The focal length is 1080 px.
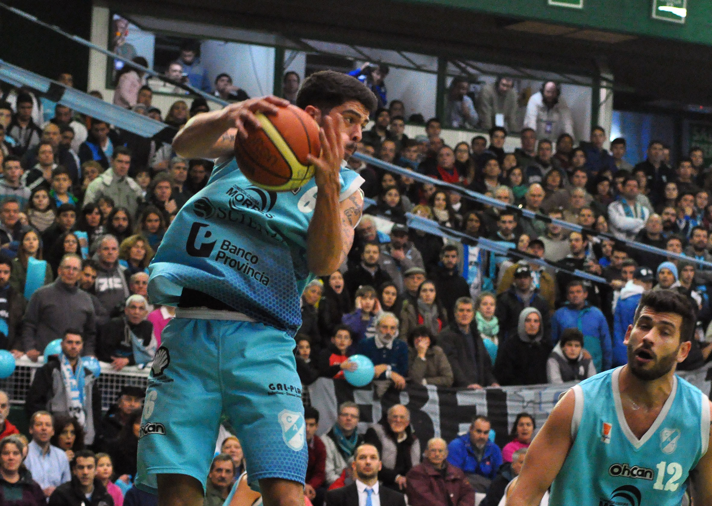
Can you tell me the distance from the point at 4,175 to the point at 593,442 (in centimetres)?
908

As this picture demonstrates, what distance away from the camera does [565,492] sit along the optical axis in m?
4.71

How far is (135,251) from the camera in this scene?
11.5 metres

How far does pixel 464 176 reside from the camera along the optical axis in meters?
16.7

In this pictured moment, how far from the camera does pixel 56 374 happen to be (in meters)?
10.0

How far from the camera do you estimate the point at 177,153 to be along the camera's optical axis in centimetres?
412

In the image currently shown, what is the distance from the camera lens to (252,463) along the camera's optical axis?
385 cm

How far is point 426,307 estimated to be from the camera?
12680 millimetres

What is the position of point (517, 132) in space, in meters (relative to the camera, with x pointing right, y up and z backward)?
(3.09, 2.31, -20.62)

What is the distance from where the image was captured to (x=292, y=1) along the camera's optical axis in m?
18.8

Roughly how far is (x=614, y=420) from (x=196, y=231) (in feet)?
6.70

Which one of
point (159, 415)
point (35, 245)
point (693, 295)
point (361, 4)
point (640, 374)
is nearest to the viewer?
point (159, 415)

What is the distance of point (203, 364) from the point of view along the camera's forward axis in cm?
391

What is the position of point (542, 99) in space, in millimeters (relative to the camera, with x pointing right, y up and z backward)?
(3622, 2979, -20891)

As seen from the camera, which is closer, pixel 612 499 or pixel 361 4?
pixel 612 499

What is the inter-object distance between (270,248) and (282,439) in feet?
2.32

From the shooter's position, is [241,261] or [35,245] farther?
[35,245]

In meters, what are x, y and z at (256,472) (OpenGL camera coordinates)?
(-0.35, -0.78, -3.84)

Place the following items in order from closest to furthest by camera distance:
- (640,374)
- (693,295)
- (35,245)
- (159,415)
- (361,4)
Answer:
(159,415), (640,374), (35,245), (693,295), (361,4)

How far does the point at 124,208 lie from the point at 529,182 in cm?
734

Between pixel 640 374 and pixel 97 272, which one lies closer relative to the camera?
pixel 640 374

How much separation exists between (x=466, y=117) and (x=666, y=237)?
5.67m

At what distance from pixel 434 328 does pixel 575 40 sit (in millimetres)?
10433
